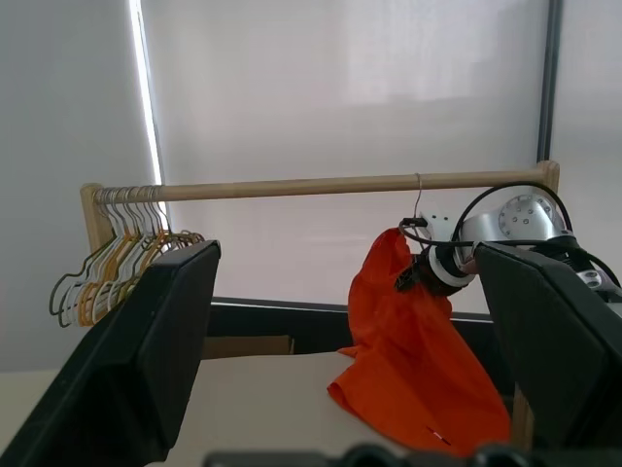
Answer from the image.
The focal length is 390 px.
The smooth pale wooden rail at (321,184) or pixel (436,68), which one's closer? The smooth pale wooden rail at (321,184).
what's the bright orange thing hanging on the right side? It's a piece of orange fabric, possibly a garment.
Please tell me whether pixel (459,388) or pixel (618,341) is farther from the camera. Pixel (459,388).
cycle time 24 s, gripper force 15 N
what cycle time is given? The cycle time is 24 s.
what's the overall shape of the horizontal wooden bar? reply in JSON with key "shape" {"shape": "long straight rod"}
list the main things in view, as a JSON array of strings ["wooden rail", "hangers", "orange cloth", "robot arm", "black gripper fingers", "window blinds", "pale tabletop"]
